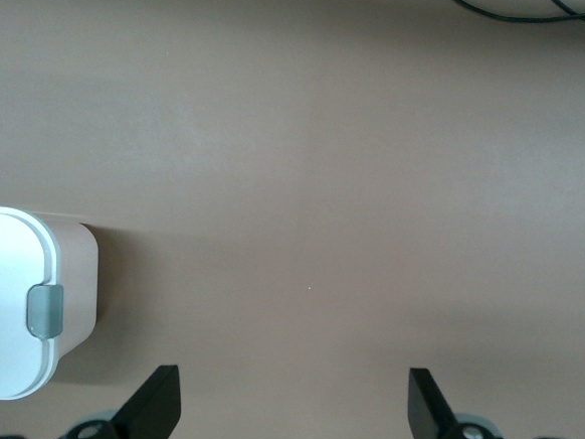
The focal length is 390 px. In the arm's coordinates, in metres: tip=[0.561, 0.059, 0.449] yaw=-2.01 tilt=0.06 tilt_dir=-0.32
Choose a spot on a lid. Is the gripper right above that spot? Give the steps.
Lid: at (30, 289)
Where the gripper would land: (317, 259)
Gap right in the image ~ -0.338 m
Gap up in the image ~ -0.015 m
Image right, in the arm's axes = (cos(yaw), sin(yaw)) = (cos(-2.01), sin(-2.01)) = (-0.425, -0.905)
Image up, in the arm's axes = (-sin(yaw), cos(yaw)) = (0.905, -0.425)
Move = gap right * image right + gap up * image up = -0.338 * (-0.425, -0.905) + (-0.015) * (0.905, -0.425) = (0.130, 0.312) m
New position = tip + move = (0.561, 0.059) + (0.130, 0.312) = (0.691, 0.371) m
Length of the move = sqrt(0.130**2 + 0.312**2) = 0.338 m
Lined up (within 0.02 m)? 0.338 >= 0.02, so no
